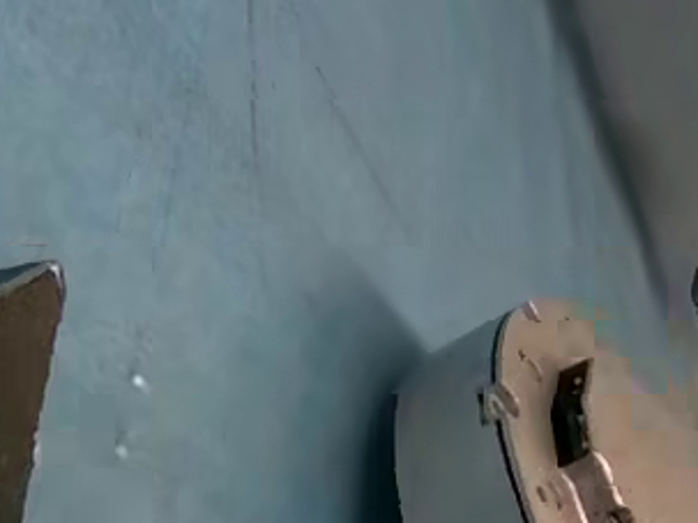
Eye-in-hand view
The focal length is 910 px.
Q1. How far is the surface at <137, 95> from me, looking through this camera? Report lengths in inches. Just the number.
A1. 5.4

Q2. Is the surface at <107, 411> or the surface at <404, 164> the nearer one?
A2. surface at <107, 411>

Q3. Calculate the distance from the surface at <404, 164> to the surface at <137, 95>. Report lengths in inches. Just the number.
A3. 4.8

Q4. the surface at <542, 201> or the surface at <494, 263> nearer to camera
A4. surface at <494, 263>

